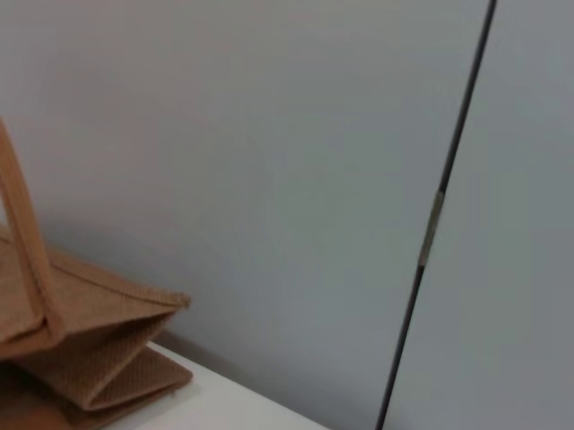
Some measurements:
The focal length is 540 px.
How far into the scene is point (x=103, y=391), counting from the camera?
12.8 inches
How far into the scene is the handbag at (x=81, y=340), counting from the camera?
13.2 inches
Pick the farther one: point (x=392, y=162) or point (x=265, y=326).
Point (x=265, y=326)
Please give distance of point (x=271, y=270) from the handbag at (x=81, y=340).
5.1 inches
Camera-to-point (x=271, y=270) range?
15.1 inches
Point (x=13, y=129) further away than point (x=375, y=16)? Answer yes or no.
Yes
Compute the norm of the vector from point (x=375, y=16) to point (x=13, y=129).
13.8 inches
